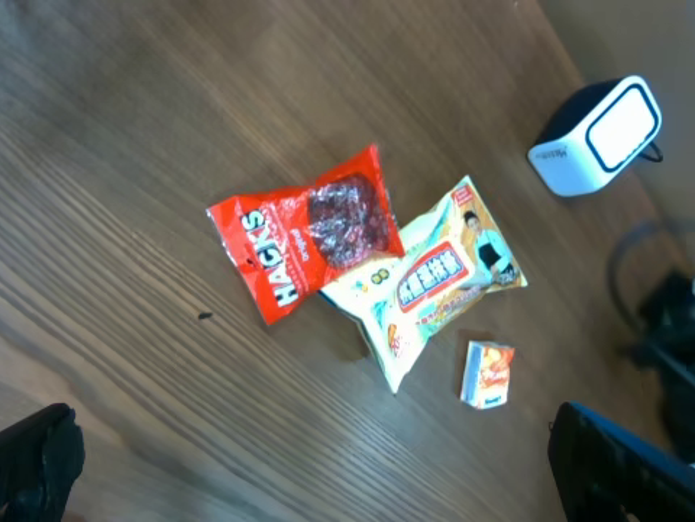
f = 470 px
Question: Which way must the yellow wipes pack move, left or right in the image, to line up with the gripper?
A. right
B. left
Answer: B

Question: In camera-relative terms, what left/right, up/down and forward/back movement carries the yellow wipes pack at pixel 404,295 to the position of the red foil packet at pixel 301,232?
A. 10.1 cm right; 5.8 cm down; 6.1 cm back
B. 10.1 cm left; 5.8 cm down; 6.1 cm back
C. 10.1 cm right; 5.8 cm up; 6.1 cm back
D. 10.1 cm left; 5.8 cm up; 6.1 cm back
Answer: D

